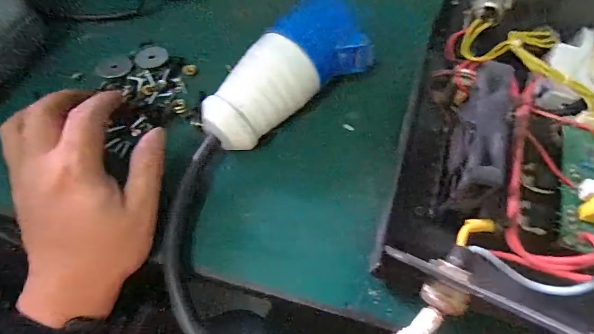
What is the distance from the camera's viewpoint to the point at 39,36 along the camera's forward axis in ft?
1.028

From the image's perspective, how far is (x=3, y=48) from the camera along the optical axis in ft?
0.976

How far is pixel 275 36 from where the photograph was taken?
26.2 cm

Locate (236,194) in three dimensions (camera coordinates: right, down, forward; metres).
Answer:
(-0.045, 0.021, 0.261)

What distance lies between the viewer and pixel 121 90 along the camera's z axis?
0.966ft

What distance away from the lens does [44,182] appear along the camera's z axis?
7.86 inches

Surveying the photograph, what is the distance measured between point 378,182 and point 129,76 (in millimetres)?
231

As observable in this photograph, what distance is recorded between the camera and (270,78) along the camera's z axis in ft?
0.822

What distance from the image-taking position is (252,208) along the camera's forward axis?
263mm

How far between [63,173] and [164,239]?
7.1cm

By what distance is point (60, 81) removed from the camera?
300mm

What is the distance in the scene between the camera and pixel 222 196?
0.843 ft

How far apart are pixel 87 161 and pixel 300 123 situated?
0.158 meters

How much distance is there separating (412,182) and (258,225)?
0.397 ft

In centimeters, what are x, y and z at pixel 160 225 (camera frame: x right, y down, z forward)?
(-9.1, 3.9, 23.4)

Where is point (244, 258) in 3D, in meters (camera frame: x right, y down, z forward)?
(-0.037, 0.064, 0.247)

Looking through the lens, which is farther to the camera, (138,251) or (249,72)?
(249,72)

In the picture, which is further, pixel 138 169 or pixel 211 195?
pixel 211 195

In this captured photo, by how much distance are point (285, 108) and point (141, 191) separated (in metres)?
0.116

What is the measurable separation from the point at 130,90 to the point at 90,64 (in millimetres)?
56

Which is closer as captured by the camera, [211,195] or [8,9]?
[211,195]
